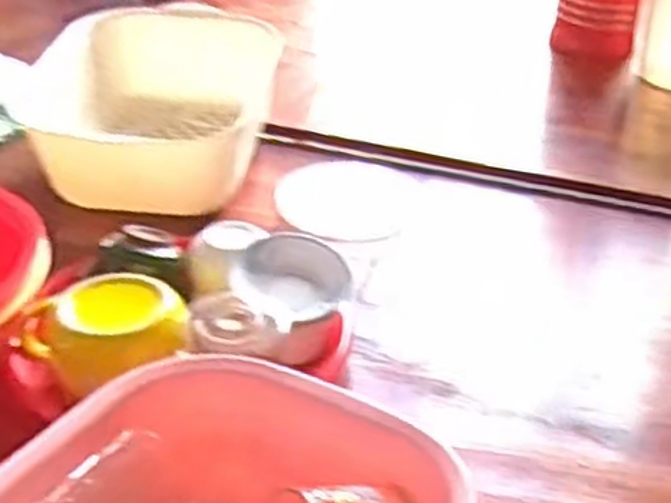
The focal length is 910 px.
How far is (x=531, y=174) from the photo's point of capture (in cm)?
103.3

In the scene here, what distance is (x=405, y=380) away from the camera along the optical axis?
725 mm

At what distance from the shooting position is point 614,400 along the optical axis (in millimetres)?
724

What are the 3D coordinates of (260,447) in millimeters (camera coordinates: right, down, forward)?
(-45, 122, 569)

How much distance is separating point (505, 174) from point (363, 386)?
444 mm

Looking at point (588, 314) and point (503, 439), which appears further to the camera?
point (588, 314)

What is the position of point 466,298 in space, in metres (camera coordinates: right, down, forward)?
(0.125, 0.045, 0.853)

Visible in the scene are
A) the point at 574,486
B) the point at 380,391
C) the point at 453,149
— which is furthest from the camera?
the point at 453,149

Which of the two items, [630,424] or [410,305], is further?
[410,305]

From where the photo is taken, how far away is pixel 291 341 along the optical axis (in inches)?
27.59

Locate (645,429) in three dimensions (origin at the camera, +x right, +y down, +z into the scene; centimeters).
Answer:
(24.4, 14.0, 68.0)

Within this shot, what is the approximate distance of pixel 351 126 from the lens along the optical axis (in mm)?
1096

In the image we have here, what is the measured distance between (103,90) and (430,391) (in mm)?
547

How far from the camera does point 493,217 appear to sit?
3.255 ft

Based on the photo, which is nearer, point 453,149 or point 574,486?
point 574,486

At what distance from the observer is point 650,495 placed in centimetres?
62.2

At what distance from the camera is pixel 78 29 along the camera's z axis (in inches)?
40.89

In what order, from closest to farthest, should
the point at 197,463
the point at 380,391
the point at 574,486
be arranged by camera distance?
the point at 197,463 → the point at 574,486 → the point at 380,391

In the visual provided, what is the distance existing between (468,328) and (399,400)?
0.142 metres

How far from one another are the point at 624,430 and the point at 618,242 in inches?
12.24

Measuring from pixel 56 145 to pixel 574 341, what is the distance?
0.514 meters

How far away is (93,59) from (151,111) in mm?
77

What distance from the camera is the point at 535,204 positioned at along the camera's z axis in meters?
1.017
